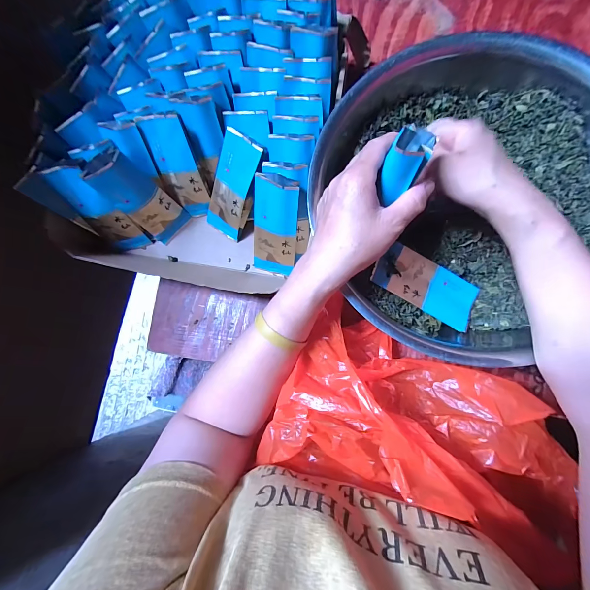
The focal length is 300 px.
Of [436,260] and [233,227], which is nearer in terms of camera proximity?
[436,260]

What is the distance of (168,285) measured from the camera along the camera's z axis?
0.41m

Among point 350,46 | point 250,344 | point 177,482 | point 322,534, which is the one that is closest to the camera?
point 322,534

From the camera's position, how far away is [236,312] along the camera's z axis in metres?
0.41

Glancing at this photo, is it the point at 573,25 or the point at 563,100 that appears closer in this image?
the point at 563,100

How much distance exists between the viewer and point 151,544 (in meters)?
0.20

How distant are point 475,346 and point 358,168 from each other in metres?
0.25

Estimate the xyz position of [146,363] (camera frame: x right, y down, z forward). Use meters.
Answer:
(-0.512, 0.237, 1.037)

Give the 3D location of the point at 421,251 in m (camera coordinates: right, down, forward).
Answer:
(0.145, -0.050, 0.345)

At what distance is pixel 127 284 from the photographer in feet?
2.23

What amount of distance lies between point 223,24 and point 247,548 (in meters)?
0.50

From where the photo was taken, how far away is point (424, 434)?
10.41 inches

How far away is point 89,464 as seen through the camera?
0.59 meters

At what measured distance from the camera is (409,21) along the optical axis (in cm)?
43.3

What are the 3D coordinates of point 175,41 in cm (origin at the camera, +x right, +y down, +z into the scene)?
(-13.8, -29.3, 34.6)

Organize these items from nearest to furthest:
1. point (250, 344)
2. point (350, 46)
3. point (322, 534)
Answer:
point (322, 534), point (250, 344), point (350, 46)

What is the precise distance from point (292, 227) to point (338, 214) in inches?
3.89

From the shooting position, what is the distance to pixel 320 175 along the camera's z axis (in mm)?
325

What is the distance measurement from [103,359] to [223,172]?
51.3cm

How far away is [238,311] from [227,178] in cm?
17.0

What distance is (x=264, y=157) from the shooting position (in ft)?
1.12

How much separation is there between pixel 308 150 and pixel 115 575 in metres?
0.37

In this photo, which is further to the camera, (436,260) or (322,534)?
(436,260)
